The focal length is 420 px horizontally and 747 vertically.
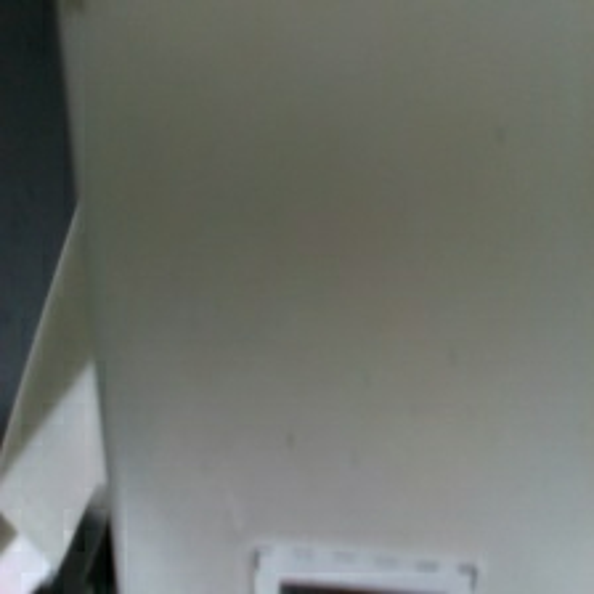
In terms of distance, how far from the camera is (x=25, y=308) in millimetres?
219

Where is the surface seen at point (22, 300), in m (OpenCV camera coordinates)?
(-0.144, 0.003, 0.217)

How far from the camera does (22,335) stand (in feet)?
0.731

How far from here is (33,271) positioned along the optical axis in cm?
21.4

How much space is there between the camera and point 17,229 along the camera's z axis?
0.206 meters

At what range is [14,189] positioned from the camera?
0.660ft

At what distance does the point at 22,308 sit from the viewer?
0.717 feet

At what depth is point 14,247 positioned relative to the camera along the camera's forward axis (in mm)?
209

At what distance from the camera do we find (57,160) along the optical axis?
20.1 cm

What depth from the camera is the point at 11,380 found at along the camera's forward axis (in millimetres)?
229

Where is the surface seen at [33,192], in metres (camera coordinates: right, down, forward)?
(-0.129, -0.027, 0.203)
